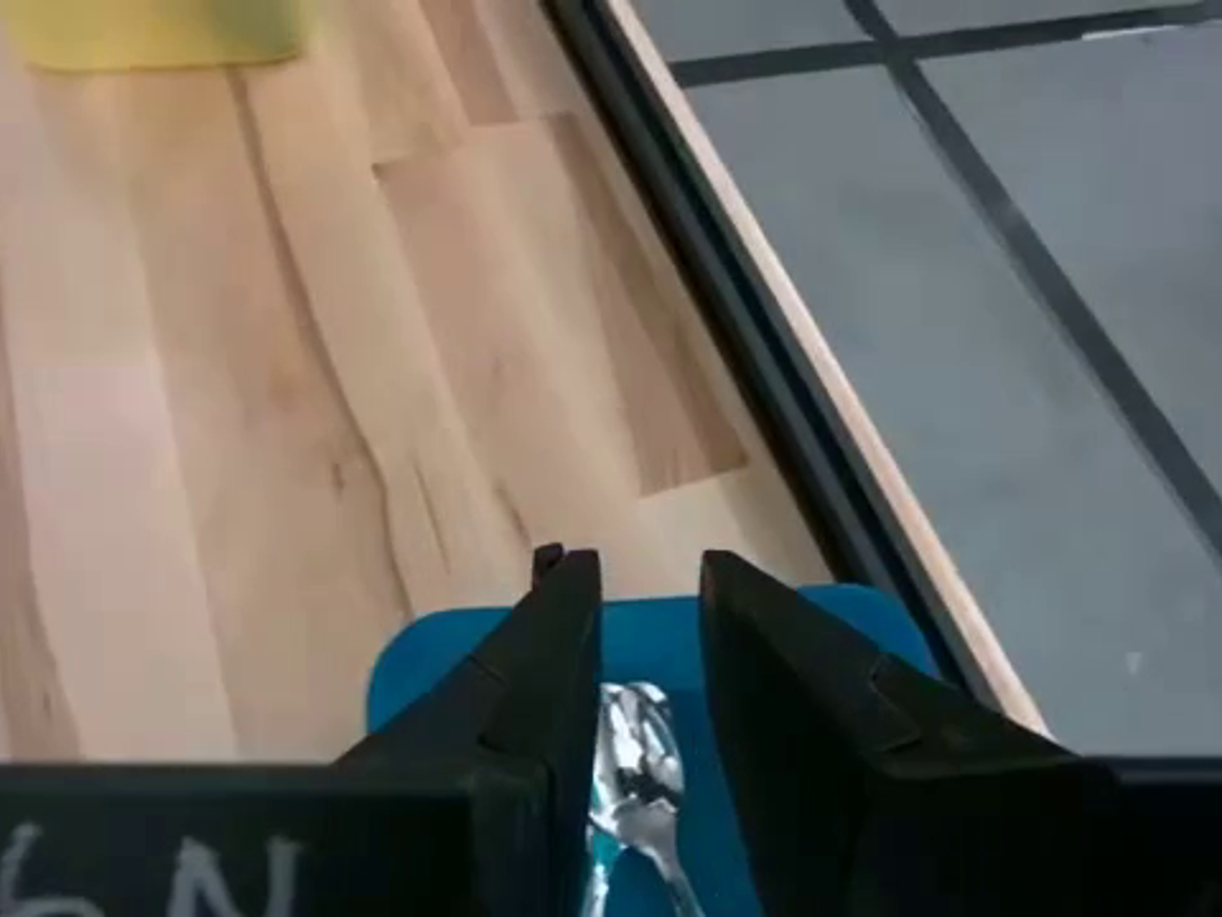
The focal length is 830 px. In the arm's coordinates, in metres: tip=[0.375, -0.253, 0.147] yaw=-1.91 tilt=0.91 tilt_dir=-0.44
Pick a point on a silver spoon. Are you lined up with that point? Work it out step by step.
Silver spoon: pixel (635, 803)
Spot straight below the gripper: (563, 780)
Offset right in the picture ≈ 0.018 m
Offset up in the picture ≈ -0.008 m
Picture right, in the arm's axes = (cos(yaw), sin(yaw)) = (cos(-1.91), sin(-1.91)) = (-0.333, -0.943)
Picture up, in the arm's axes = (-sin(yaw), cos(yaw)) = (0.943, -0.333)
Move = offset right * picture right + offset up * picture up = 0.018 * (-0.333, -0.943) + (-0.008) * (0.943, -0.333) = (-0.014, -0.014) m
Goal = tip + move = (0.375, -0.253) + (-0.014, -0.014) = (0.361, -0.267) m
Distance to move = sqrt((-0.014)^2 + (-0.014)^2) = 0.01980 m
Lined up (within 0.02 m)? 0.01980 < 0.02, so yes
